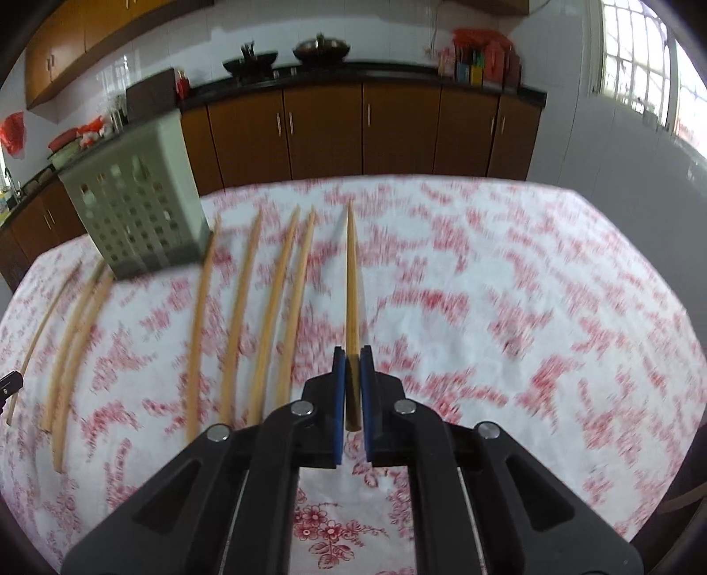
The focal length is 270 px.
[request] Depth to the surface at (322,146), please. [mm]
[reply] 1230 millimetres
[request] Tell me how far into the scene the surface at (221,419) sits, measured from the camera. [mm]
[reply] 136 millimetres
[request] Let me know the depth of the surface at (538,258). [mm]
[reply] 243 millimetres
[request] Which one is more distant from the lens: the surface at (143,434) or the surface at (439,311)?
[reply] the surface at (439,311)
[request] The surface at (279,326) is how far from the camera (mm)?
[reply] 188 millimetres
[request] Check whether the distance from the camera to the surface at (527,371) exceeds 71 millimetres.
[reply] yes
